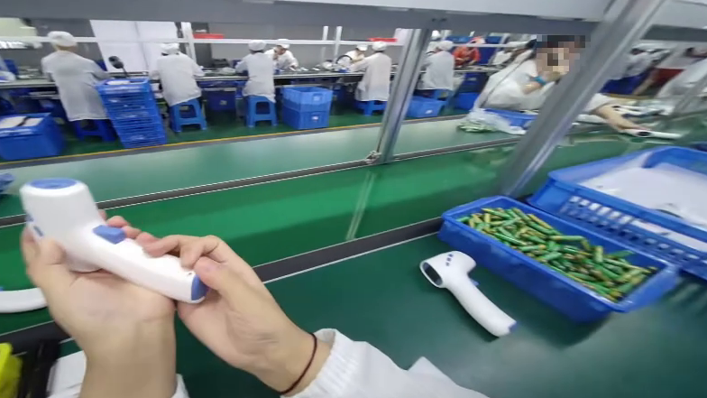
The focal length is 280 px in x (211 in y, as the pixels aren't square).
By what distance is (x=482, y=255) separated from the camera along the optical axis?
544mm

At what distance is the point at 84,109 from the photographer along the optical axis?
2585mm

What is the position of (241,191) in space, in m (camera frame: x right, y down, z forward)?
(-0.258, -0.023, 0.609)

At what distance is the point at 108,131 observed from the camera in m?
2.562

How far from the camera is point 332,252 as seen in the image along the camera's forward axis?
1.710ft

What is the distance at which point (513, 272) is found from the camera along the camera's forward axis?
1.705 feet

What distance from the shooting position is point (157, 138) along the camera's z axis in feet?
9.004

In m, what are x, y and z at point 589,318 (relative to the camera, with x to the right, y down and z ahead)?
(0.289, 0.201, 0.476)

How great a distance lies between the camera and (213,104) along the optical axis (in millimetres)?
4203

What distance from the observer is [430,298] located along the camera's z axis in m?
0.488

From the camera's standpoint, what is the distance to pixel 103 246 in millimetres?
159

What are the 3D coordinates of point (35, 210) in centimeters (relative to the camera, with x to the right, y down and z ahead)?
(-20.9, 1.3, 13.8)
